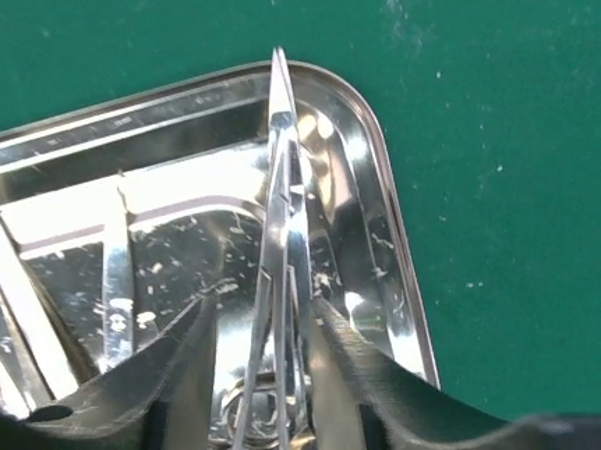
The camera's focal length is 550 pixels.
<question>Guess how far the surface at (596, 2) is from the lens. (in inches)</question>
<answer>7.1</answer>
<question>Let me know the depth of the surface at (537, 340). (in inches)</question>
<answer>7.6</answer>
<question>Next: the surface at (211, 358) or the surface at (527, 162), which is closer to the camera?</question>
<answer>surface at (211, 358)</answer>
